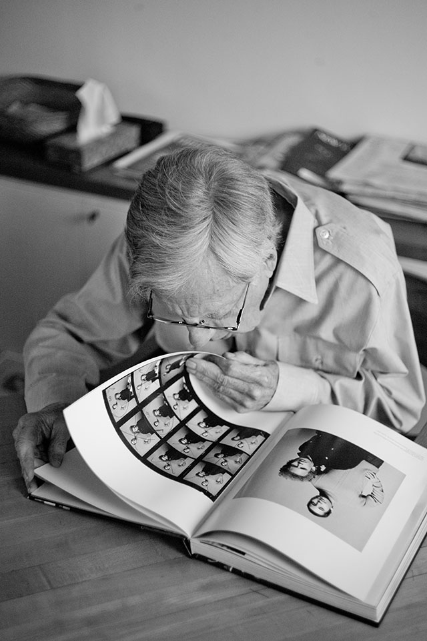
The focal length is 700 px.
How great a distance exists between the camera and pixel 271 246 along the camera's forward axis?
1123mm

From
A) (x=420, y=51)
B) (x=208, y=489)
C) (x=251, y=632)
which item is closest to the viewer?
(x=251, y=632)

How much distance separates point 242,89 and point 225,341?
3.56 ft

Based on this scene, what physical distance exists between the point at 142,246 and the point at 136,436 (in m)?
0.28

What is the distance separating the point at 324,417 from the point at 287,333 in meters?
0.31

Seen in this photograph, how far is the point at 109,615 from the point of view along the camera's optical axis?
2.70 feet

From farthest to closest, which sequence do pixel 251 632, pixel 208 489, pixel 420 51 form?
1. pixel 420 51
2. pixel 208 489
3. pixel 251 632

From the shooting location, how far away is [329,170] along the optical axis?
6.19ft

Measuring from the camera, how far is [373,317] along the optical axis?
3.97ft

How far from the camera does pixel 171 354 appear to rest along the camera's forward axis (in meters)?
1.05

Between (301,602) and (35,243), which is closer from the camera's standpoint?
(301,602)

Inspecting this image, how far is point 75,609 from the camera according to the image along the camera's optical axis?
0.83 m

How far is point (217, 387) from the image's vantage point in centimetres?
111

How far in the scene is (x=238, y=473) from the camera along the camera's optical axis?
38.9 inches

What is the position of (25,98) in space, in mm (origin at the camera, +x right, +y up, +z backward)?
(-601, 711, -2232)

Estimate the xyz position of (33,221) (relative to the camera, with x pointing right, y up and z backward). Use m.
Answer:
(-0.54, 0.30, -2.10)

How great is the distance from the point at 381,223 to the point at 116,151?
1.00 meters

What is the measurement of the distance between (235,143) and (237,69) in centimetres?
22

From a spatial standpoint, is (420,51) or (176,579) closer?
(176,579)

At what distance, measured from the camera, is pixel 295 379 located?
1173 mm

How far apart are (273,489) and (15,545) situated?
0.35 meters

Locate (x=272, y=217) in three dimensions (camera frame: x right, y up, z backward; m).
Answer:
(0.09, 0.17, -1.12)
